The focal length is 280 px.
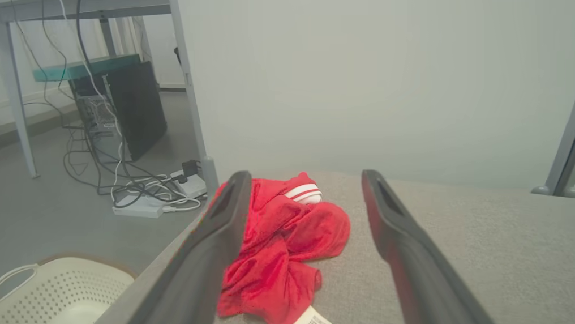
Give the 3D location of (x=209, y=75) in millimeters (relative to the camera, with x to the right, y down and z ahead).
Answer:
(-220, -247, 807)

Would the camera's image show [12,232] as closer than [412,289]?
No

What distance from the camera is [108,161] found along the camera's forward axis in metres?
1.50

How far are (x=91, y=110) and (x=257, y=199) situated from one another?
4.228 feet

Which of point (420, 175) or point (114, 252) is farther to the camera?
point (114, 252)

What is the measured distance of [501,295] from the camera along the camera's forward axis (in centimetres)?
24.4

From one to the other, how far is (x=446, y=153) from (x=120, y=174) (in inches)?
57.72

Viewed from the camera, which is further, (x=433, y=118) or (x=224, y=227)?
(x=433, y=118)

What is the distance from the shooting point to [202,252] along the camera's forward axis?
0.07 m

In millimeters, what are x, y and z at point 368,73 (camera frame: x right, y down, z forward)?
(200, -219, 665)

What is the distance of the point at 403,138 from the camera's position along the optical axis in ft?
2.29

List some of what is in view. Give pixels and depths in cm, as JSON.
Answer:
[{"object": "black computer tower", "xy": [136, 106], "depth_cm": 152.7}]

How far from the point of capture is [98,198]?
132.5 cm

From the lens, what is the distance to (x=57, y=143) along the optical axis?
1.70 meters

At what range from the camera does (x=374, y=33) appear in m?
0.63

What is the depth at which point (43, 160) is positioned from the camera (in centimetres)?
161.9

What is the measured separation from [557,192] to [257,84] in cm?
83.4

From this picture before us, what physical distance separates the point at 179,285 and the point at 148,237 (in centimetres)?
113.9
